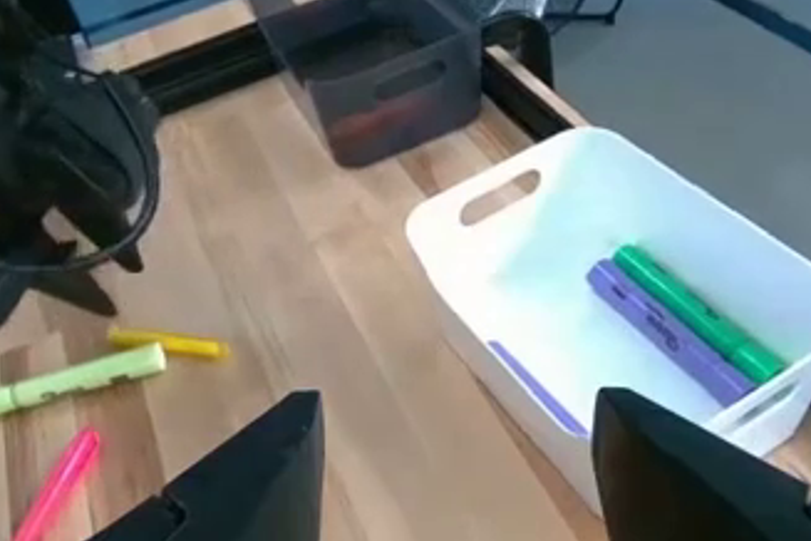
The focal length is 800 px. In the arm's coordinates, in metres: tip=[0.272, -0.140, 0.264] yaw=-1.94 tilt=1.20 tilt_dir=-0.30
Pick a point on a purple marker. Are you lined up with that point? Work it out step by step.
Purple marker: pixel (673, 321)
Spot straight below the gripper: below the image
Gap right in the image ≈ 0.097 m
Gap up in the image ≈ 0.236 m
Image right, in the arm's axes = (cos(yaw), sin(yaw)) = (cos(-1.94), sin(-1.94)) = (-0.361, -0.933)
Image up, in the arm's axes = (-sin(yaw), cos(yaw)) = (0.933, -0.361)
Move = gap right · image right + gap up · image up = 0.097 · (-0.361, -0.933) + 0.236 · (0.933, -0.361) = (0.185, -0.176) m
Goal = tip + move = (0.272, -0.140) + (0.185, -0.176) = (0.457, -0.316) m
Length of the move = √(0.185² + (-0.176)²) = 0.255 m
Lined up (within 0.02 m)? 0.255 ≥ 0.02, so no
